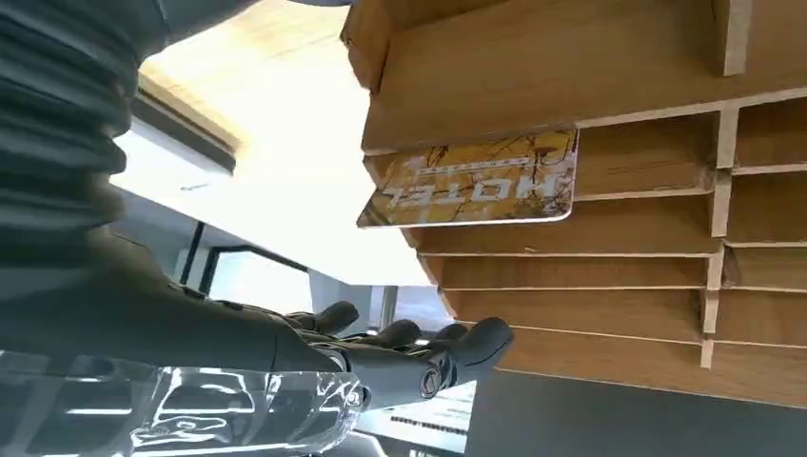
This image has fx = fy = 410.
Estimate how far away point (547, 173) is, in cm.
9.3
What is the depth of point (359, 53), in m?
0.131
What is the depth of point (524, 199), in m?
0.089
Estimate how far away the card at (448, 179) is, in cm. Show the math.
Real size ≈ 5.2 cm
Edge pixels: (377, 182), (574, 174)
Apparent size = sqrt((574 - 377)^2 + (182 - 174)^2) = 197 px
Distance = focal length * real size / apparent size = 410 * 5.2 / 197 = 10.8 cm
